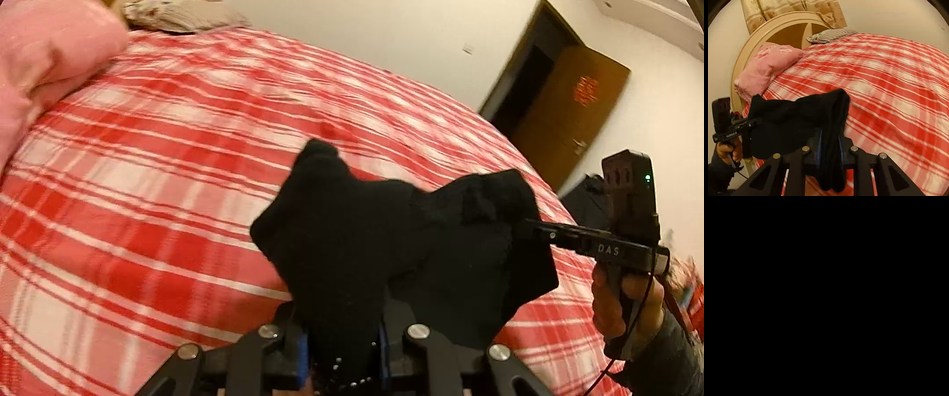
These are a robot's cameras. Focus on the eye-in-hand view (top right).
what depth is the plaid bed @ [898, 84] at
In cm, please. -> ~27.3 cm
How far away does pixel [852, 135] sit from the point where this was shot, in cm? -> ~20.5 cm
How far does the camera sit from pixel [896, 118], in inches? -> ~7.8 in
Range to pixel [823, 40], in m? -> ~0.931 m
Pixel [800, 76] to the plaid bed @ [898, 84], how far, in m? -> ~0.457 m
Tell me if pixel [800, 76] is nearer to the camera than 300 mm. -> No
